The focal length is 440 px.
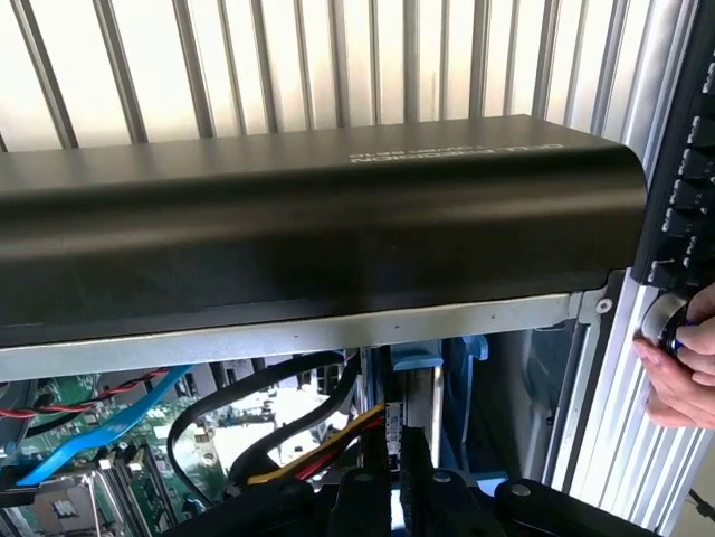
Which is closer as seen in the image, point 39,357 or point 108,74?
point 39,357

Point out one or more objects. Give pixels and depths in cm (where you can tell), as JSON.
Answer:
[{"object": "loose cables", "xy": [279, 431]}, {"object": "disk", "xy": [416, 397], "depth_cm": 15.8}]

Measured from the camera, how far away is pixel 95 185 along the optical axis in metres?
0.11

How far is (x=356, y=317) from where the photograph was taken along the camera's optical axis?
0.398 ft

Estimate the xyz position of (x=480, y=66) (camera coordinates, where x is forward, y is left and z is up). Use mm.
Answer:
(255, -73, 121)

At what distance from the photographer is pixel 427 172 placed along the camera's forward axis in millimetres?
113

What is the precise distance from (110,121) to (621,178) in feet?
0.85

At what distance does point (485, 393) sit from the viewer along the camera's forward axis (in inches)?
8.16

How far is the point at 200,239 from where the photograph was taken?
0.355ft

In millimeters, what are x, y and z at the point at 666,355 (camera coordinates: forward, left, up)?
(336, -239, -63)

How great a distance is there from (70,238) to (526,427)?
18.1 cm

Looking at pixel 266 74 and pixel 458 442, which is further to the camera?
pixel 266 74

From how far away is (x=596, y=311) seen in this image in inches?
5.06

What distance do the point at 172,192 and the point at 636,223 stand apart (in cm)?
12.0

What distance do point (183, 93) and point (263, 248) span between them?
0.598 feet

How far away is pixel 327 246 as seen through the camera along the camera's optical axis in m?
0.11

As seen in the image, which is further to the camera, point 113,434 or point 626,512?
point 626,512

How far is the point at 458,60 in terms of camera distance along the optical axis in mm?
252
